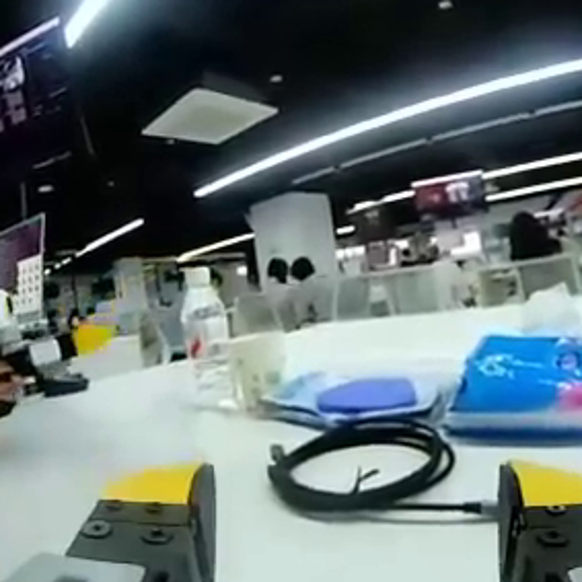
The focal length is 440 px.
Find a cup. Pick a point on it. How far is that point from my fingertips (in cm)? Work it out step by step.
Where the fingertips would meet: pixel (383, 451), depth ≈ 12.8 cm
Cup: pixel (256, 354), depth ≈ 51.8 cm
Forward = object depth - fingertip depth = 51.8 - 12.8 = 39.0 cm
Right of the fingertips ≈ -12.3 cm
Down from the fingertips ≈ 4.4 cm
Distance = √(forward² + right² + down²) = √(39.0² + (-12.3)² + 4.4²) = 41.1 cm
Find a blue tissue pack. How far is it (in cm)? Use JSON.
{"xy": [529, 389], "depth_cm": 29.9}
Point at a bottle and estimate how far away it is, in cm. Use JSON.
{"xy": [206, 323], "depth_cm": 55.1}
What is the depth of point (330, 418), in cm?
41.2
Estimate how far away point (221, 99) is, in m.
3.395
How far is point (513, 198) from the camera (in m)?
5.059
